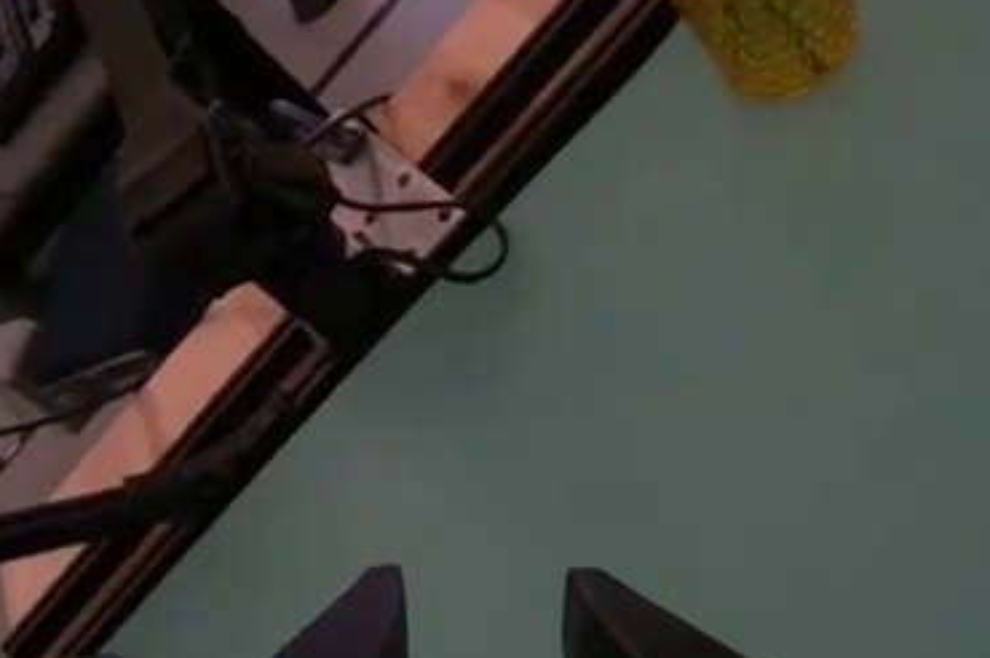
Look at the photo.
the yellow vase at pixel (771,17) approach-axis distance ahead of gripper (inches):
12.7
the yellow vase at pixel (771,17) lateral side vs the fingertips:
right
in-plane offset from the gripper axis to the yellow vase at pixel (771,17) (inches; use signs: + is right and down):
[5.8, -4.0]
